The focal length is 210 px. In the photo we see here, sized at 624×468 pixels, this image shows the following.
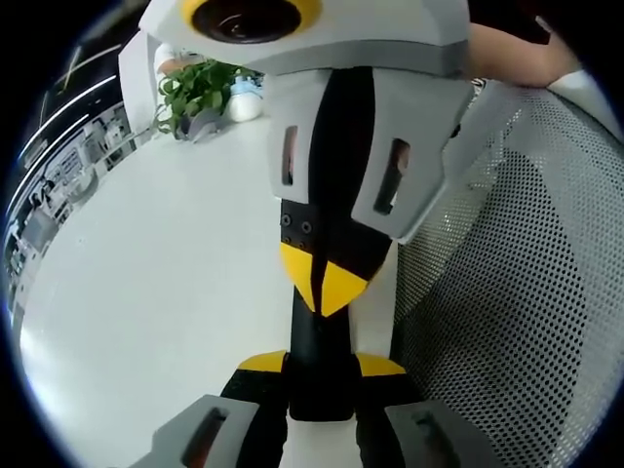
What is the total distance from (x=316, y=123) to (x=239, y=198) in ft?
0.64

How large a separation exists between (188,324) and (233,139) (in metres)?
0.42

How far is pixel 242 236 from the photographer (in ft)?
0.65

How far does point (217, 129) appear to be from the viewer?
0.46 m

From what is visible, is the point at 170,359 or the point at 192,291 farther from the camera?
the point at 192,291

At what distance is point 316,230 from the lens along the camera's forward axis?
0.336 ft

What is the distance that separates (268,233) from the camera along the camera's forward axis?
19.9 cm

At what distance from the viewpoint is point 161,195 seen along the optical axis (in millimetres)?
265

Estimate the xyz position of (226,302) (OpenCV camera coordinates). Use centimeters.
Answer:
(-7.8, 4.4, 15.1)

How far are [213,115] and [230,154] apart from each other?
0.22m

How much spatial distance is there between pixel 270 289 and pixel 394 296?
98mm

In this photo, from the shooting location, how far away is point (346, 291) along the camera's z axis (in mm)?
112

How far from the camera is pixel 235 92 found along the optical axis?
0.43 m

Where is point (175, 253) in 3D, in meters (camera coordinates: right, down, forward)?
(-0.160, 0.004, 0.184)

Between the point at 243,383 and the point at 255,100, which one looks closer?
the point at 243,383

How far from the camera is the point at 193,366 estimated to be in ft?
0.38

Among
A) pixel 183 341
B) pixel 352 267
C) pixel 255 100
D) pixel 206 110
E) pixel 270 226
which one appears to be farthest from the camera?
pixel 255 100

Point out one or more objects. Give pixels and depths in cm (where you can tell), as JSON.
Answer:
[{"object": "potted plant", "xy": [200, 88]}, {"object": "black remote control", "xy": [321, 336], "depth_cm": 11.8}, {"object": "wide white table", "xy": [146, 253], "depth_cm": 18.3}]
